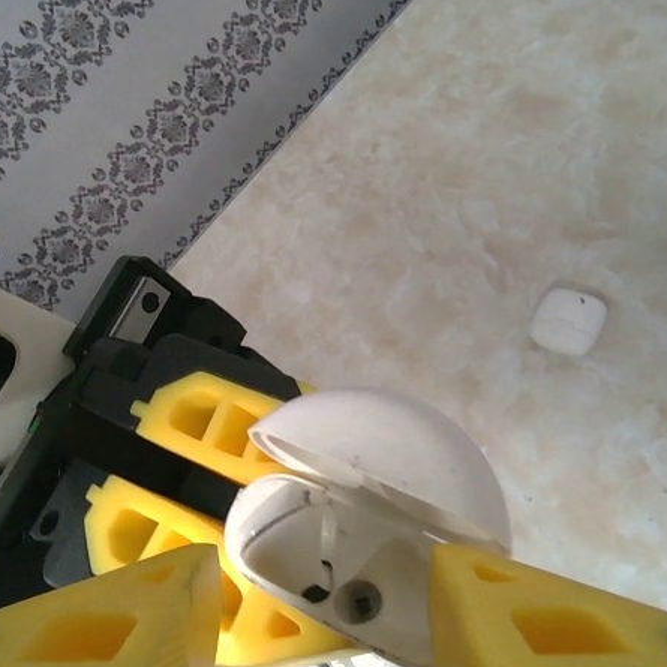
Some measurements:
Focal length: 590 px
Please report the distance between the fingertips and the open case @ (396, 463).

Approximately 0.8in.

